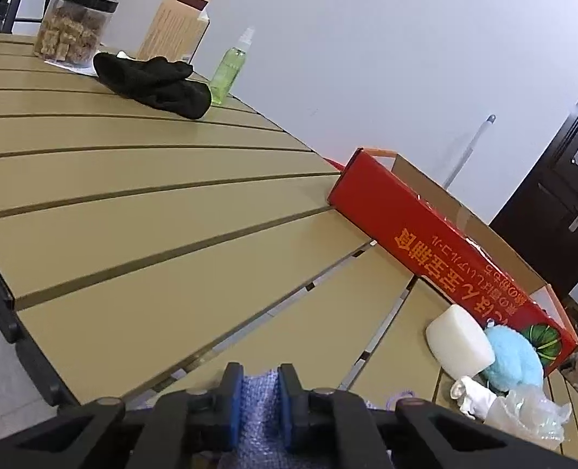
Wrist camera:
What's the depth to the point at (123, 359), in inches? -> About 5.7 in.
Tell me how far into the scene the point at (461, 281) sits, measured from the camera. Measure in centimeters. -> Roughly 39.5 cm from the viewpoint.
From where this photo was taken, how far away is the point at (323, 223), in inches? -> Roughly 15.3 in.
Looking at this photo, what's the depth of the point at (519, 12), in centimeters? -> That's 127.7 cm.
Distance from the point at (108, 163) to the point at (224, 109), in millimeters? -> About 329 mm.
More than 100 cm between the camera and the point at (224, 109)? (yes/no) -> No.
